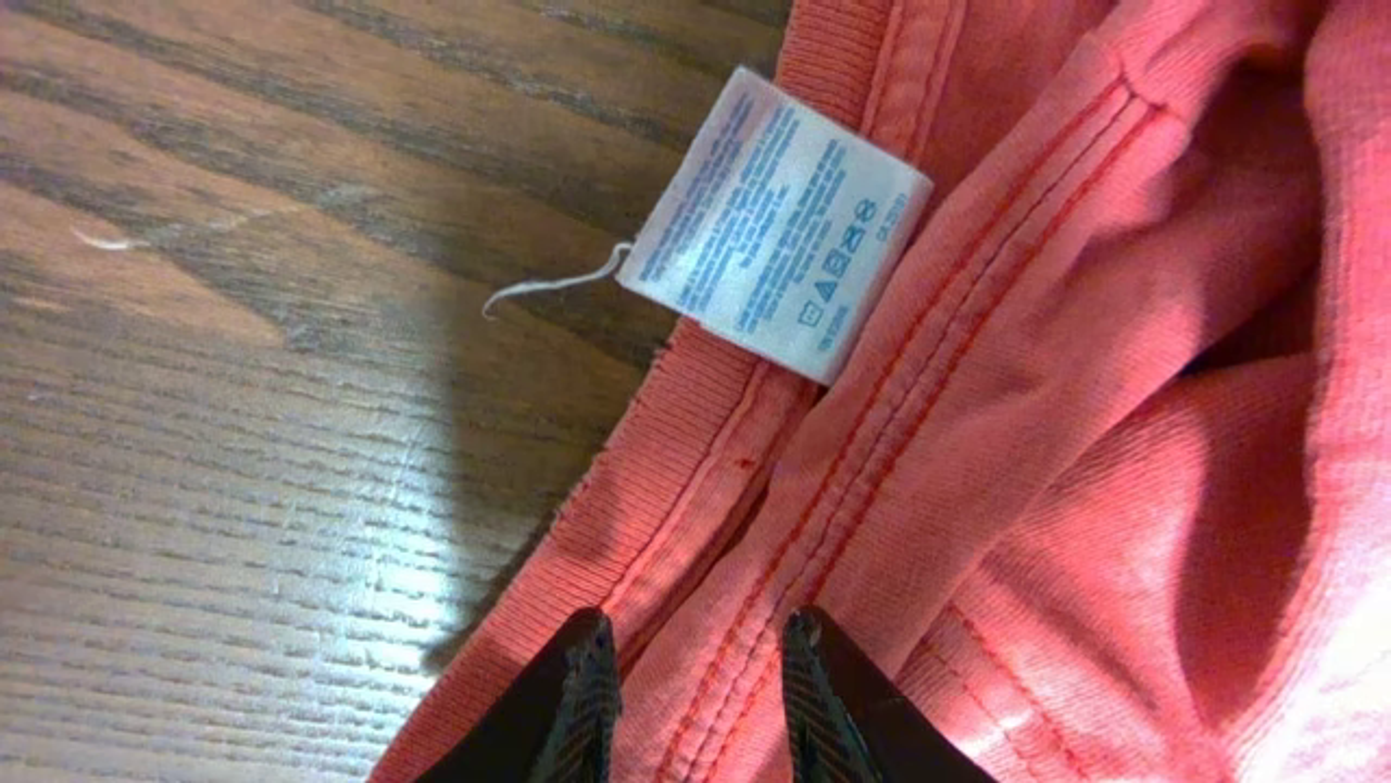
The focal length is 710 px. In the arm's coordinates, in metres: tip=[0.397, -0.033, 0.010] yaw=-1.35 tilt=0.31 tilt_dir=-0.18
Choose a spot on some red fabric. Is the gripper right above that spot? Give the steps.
Red fabric: at (1087, 433)
Going straight down, the gripper lands at: (686, 606)
Gap right in the image ≈ 0.053 m
Gap up in the image ≈ 0.028 m
Image right, in the arm's axes = (cos(yaw), sin(yaw)) = (cos(-1.35), sin(-1.35)) = (0.219, -0.976)
Image up, in the arm's axes = (-sin(yaw), cos(yaw)) = (0.976, 0.219)
Move = gap right * image right + gap up * image up = 0.053 * (0.219, -0.976) + 0.028 * (0.976, 0.219) = (0.039, -0.046) m
New position = tip + move = (0.397, -0.033) + (0.039, -0.046) = (0.436, -0.079) m
Distance to move = sqrt(0.039^2 + (-0.046)^2) = 0.060 m
Lined up (within 0.02 m)? 0.060 >= 0.02, so no
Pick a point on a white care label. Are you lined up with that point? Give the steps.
White care label: at (772, 218)
Going straight down, the gripper lands at: (686, 606)
Gap right in the image ≈ 0.013 m
Gap up in the image ≈ 0.058 m
Image right, in the arm's axes = (cos(yaw), sin(yaw)) = (cos(-1.35), sin(-1.35)) = (0.219, -0.976)
Image up, in the arm's axes = (-sin(yaw), cos(yaw)) = (0.976, 0.219)
Move = gap right * image right + gap up * image up = 0.013 * (0.219, -0.976) + 0.058 * (0.976, 0.219) = (0.059, 0.000) m
New position = tip + move = (0.397, -0.033) + (0.059, 0.000) = (0.456, -0.033) m
Distance to move = sqrt(0.059^2 + 0.000^2) = 0.059 m
Lined up (within 0.02 m)? 0.059 >= 0.02, so no
